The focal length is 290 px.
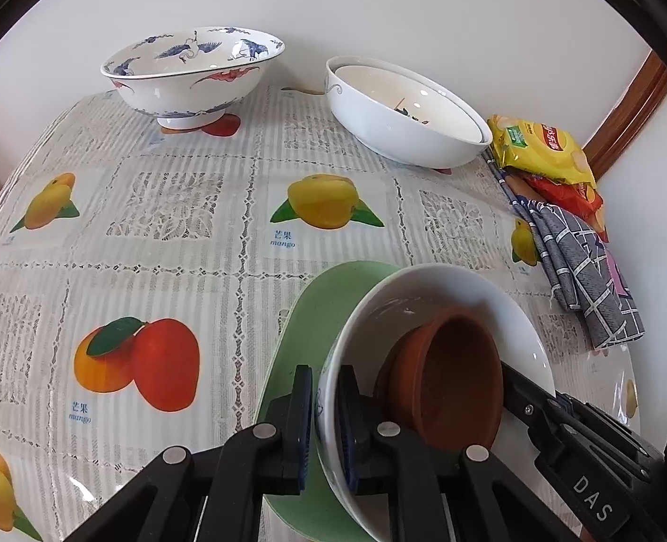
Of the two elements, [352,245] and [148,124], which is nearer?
[352,245]

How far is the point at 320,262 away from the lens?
0.640ft

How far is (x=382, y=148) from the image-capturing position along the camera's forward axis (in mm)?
257

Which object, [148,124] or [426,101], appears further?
[426,101]

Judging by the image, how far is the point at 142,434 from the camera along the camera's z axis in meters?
0.110

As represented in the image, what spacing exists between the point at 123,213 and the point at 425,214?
0.813 feet

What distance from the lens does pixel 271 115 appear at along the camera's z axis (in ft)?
0.920

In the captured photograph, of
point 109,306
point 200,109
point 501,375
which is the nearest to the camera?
point 501,375

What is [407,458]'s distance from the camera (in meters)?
0.061

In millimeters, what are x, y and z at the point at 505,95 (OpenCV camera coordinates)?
(296, -310, 369)

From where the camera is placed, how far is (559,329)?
23.9cm

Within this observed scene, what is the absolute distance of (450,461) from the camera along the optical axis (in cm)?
6.3

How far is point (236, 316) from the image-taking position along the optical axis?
160 mm

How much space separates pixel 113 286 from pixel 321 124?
10.09 inches

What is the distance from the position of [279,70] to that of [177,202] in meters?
0.262

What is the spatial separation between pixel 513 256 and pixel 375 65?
0.287 metres

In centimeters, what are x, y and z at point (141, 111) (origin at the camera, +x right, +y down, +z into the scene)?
(-17.0, -15.1, 19.2)

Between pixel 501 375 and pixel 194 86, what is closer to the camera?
pixel 501 375

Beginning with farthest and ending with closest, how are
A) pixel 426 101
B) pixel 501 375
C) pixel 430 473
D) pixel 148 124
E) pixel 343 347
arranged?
pixel 426 101
pixel 148 124
pixel 501 375
pixel 343 347
pixel 430 473

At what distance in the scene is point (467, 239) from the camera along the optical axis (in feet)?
0.840

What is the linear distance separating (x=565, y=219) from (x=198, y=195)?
0.416 meters

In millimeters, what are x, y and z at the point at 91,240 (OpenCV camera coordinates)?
(-170, -27, 154)

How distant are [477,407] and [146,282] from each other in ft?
0.641
